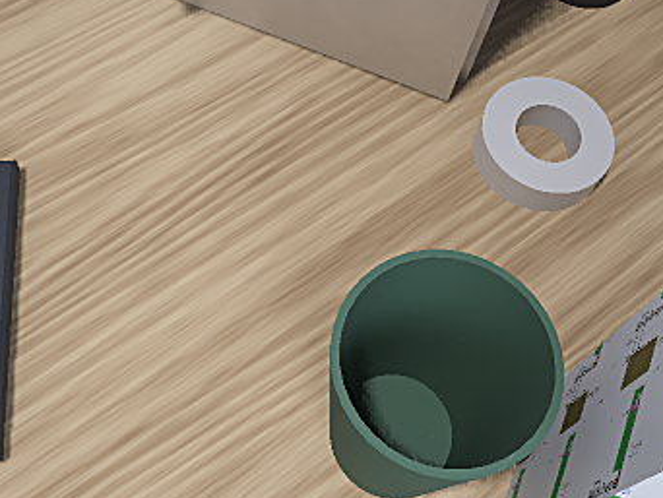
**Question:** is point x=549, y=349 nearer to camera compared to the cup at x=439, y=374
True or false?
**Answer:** True.

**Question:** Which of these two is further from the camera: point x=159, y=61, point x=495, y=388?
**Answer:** Point x=159, y=61.

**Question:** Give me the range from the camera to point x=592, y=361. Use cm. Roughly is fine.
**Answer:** 35 centimetres.

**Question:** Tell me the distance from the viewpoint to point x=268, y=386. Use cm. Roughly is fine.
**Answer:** 40 centimetres.

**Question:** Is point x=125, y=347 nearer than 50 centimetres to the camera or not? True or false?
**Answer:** True.

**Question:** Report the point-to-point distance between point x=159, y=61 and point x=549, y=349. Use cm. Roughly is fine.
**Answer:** 25 centimetres.

